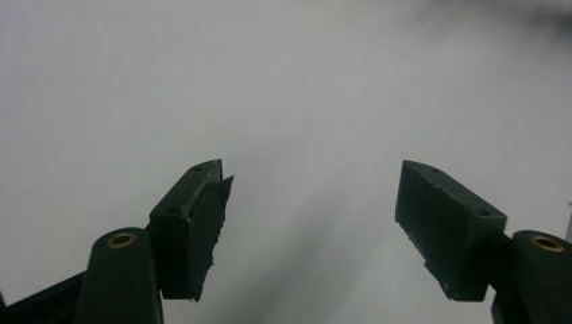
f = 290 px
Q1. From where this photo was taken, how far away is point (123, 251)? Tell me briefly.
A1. Close to 0.064 meters.

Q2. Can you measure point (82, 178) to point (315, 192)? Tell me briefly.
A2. About 0.141 meters.

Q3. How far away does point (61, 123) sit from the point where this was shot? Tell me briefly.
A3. Maybe 0.196 meters.

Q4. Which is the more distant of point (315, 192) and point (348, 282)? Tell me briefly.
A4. The more distant is point (315, 192).

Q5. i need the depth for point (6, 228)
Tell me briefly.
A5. It's about 0.156 meters away.

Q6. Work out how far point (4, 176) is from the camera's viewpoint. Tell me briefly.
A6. Around 0.172 meters.

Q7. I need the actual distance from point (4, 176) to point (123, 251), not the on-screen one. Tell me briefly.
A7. My estimate is 0.170 meters.

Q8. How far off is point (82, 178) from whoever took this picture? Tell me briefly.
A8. 0.175 meters.

